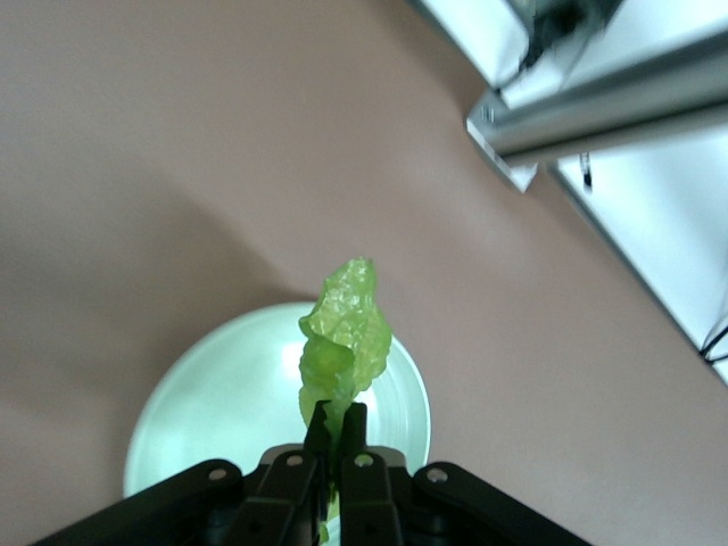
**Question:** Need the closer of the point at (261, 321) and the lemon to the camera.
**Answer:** not in the image

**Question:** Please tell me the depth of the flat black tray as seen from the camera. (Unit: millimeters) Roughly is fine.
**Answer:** no flat black tray in this image

